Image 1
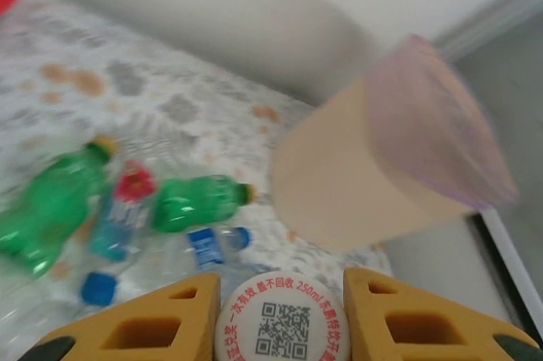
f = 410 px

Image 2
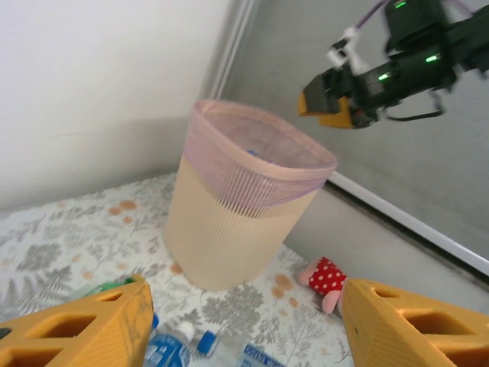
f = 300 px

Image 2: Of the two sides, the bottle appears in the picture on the left.
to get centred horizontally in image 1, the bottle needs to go right.
